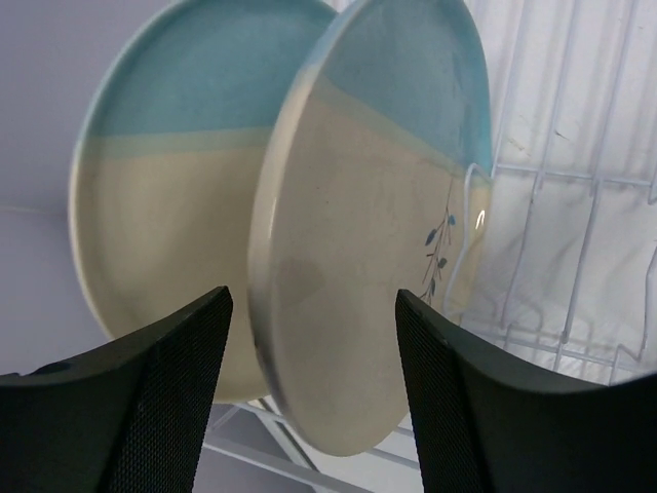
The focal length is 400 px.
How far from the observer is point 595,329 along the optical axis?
0.844 feet

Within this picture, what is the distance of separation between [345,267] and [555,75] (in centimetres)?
22.2

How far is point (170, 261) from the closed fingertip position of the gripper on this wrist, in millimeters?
62

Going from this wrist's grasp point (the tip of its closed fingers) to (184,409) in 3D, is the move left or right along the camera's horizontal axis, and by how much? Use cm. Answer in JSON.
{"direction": "left", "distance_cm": 3.1}

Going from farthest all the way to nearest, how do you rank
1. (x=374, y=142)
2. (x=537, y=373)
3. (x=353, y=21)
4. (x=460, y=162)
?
(x=460, y=162) > (x=374, y=142) > (x=353, y=21) > (x=537, y=373)

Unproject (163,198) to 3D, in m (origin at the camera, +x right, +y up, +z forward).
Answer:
(-0.065, 0.020, 0.160)

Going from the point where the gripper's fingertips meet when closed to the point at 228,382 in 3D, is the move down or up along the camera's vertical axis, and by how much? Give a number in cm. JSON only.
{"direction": "down", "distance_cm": 4.0}

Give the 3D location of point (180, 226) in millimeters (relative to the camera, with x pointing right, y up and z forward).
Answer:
(-61, 9, 166)

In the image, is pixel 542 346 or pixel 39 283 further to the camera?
pixel 39 283

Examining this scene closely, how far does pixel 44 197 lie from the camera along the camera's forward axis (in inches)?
14.21

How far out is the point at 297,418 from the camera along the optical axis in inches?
5.18

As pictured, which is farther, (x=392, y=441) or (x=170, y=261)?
(x=392, y=441)

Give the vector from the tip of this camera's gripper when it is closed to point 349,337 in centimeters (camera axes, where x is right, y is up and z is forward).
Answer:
(1.5, -1.6, 0.6)

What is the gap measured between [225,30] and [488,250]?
21.0 cm

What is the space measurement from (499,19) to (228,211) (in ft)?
0.770

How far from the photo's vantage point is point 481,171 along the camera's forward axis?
9.94 inches

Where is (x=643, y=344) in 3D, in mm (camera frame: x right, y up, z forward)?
(199, -60, 250)

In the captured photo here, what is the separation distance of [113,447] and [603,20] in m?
0.337

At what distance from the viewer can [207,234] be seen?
0.572 feet

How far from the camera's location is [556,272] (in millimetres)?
264

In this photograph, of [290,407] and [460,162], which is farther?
[460,162]

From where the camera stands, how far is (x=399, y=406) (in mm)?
199

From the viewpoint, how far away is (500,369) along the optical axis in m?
0.077

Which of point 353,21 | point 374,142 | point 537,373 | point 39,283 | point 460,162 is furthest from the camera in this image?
point 39,283

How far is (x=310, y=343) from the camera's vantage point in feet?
0.443

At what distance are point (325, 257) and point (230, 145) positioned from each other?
0.075 metres

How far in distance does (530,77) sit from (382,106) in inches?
7.04
